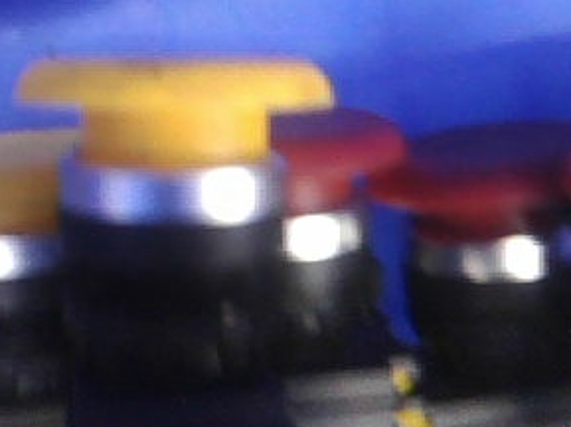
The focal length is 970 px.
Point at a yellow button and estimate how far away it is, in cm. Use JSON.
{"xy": [155, 115], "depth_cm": 12.7}
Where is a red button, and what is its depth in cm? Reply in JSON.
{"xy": [330, 149], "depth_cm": 14.3}
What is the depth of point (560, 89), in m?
0.175
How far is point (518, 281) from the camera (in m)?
0.149
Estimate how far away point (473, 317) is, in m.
0.154
